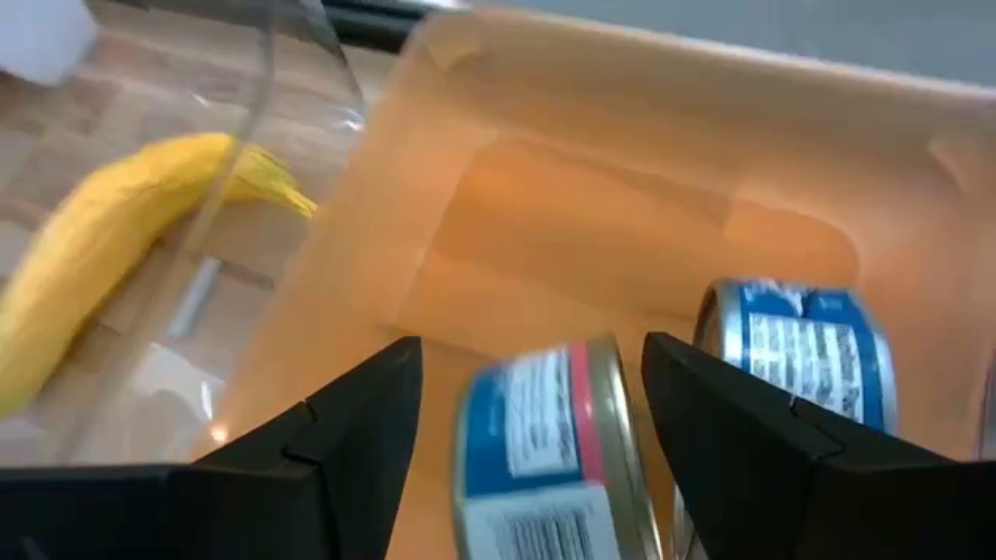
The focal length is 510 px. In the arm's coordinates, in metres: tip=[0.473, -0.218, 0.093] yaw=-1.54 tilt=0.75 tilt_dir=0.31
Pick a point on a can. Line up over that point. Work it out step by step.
Can: at (551, 503)
Spot straight below the gripper: (557, 376)
Offset right in the image ≈ -0.001 m
Offset up in the image ≈ -0.029 m
Image right, in the arm's axes = (cos(yaw), sin(yaw)) = (cos(-1.54), sin(-1.54)) = (0.031, -1.000)
Image up, in the arm's axes = (-sin(yaw), cos(yaw)) = (1.000, 0.031)
Move = offset right × image right + offset up × image up = -0.001 × (0.031, -1.000) + (-0.029) × (1.000, 0.031) = (-0.029, 0.000) m
Goal = tip + move = (0.473, -0.218) + (-0.029, 0.000) = (0.444, -0.218) m
Length of the move = √((-0.029)² + 0.000²) = 0.029 m
Lined up before moving (within 0.02 m)? 0.029 ≥ 0.02, so no
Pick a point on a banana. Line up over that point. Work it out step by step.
Banana: at (95, 238)
Spot straight below the gripper: (557, 376)
Offset right in the image ≈ -0.208 m
Offset up in the image ≈ 0.073 m
Image right, in the arm's axes = (cos(yaw), sin(yaw)) = (cos(-1.54), sin(-1.54)) = (0.031, -1.000)
Image up, in the arm's axes = (-sin(yaw), cos(yaw)) = (1.000, 0.031)
Move = offset right × image right + offset up × image up = -0.208 × (0.031, -1.000) + 0.073 × (1.000, 0.031) = (0.067, 0.210) m
Goal = tip + move = (0.473, -0.218) + (0.067, 0.210) = (0.540, -0.008) m
Length of the move = √(0.067² + 0.210²) = 0.220 m
Lined up before moving (within 0.02 m)? 0.220 ≥ 0.02, so no
